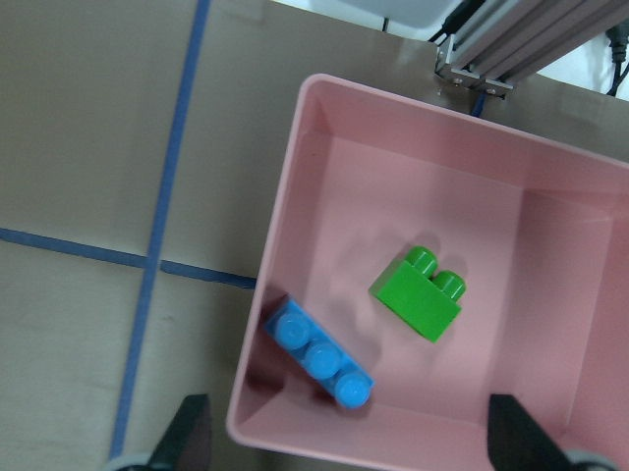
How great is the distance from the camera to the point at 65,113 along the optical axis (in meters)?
0.394

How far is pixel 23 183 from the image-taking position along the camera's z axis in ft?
1.289

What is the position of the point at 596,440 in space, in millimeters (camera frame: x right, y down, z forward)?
(244, 181, 397)

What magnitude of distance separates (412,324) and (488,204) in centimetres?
14.0

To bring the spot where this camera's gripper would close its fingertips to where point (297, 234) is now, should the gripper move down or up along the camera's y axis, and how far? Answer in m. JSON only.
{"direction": "up", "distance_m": 0.059}

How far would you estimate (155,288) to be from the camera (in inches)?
15.98

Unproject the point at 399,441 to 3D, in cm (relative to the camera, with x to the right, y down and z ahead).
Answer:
(6.1, 15.7, 34.4)

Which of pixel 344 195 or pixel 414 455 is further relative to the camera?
pixel 344 195

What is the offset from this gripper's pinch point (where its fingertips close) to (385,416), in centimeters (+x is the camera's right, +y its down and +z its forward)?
(4.6, 9.9, 23.2)

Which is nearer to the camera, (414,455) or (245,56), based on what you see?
(414,455)

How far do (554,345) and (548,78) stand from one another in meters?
0.257

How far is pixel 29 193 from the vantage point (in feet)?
1.292

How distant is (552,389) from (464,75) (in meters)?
0.308

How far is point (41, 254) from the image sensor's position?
39.7 cm

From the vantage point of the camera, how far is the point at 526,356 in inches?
17.25

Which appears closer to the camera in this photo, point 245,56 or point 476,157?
point 476,157

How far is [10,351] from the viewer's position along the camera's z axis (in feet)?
1.303

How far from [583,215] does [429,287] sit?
0.181 m

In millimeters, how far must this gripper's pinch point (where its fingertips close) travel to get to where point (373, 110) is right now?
224

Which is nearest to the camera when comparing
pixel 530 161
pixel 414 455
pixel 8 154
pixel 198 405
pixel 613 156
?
pixel 198 405

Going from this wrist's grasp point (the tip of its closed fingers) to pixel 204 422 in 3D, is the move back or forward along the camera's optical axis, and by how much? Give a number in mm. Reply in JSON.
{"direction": "back", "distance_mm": 22}

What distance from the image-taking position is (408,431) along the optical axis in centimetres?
37.0

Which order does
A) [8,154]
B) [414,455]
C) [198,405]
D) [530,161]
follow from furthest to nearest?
1. [8,154]
2. [530,161]
3. [414,455]
4. [198,405]

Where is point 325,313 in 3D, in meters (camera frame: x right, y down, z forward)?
(0.006, 0.072, 0.411)

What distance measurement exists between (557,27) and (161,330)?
0.397 metres

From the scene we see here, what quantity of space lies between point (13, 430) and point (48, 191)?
0.702 feet

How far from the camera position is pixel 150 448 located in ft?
1.342
